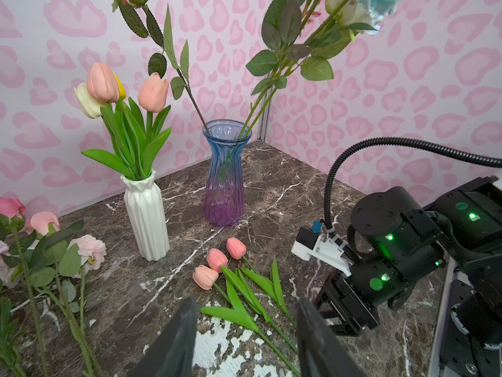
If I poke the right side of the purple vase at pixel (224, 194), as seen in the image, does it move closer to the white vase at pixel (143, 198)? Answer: yes
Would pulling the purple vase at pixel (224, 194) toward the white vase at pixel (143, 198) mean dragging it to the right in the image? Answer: no
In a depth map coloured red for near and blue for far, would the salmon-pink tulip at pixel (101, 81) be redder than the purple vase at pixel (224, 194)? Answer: yes
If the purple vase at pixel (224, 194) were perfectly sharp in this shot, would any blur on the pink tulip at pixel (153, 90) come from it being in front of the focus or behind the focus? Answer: in front of the focus
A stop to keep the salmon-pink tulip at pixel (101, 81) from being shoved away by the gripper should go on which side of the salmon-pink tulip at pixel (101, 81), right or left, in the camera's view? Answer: left
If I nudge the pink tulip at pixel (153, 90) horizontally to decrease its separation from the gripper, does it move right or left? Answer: right
